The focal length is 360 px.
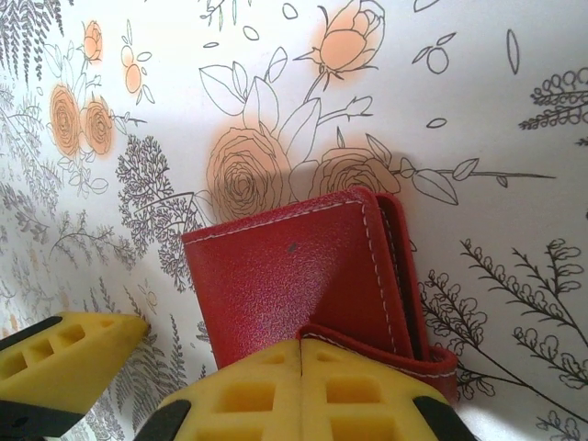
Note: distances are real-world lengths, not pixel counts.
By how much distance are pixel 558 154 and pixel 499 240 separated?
20mm

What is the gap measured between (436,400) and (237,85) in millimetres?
103

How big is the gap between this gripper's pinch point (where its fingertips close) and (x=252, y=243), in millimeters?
33

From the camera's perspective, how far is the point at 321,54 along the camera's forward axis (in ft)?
0.316

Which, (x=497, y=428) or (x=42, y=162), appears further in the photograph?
(x=42, y=162)

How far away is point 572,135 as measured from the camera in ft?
0.220

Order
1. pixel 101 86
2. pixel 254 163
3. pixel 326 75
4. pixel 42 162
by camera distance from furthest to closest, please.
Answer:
pixel 42 162, pixel 101 86, pixel 254 163, pixel 326 75

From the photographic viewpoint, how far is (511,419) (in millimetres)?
83

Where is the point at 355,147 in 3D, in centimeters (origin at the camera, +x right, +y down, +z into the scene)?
(1.5, -1.9, 9.5)

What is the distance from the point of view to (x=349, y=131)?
9.5 centimetres

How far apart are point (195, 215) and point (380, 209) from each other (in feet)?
0.269

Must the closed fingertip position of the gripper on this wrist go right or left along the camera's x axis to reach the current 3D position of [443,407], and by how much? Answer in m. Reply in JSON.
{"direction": "right", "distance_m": 0.024}

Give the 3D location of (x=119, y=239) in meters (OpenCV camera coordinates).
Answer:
(-0.092, 0.010, 0.186)

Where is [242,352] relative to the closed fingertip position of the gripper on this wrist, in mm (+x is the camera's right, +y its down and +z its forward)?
(-19, 6, 21)

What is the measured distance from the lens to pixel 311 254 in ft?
0.299

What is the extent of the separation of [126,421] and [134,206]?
0.487 ft

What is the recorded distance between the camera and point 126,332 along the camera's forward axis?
0.566 feet

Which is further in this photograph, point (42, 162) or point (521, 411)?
point (42, 162)

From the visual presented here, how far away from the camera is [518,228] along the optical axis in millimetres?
75

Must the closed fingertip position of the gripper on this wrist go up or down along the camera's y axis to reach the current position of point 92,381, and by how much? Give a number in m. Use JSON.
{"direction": "down", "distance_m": 0.043}

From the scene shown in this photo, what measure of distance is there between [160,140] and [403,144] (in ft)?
0.342

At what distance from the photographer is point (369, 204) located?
8.2 centimetres

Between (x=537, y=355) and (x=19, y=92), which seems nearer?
(x=537, y=355)

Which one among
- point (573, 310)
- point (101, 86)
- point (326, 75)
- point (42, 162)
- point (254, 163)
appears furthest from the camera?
point (42, 162)

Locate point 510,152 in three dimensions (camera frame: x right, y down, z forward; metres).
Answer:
(0.044, -0.014, 0.074)

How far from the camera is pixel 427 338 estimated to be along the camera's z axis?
8.9cm

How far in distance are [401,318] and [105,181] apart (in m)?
0.166
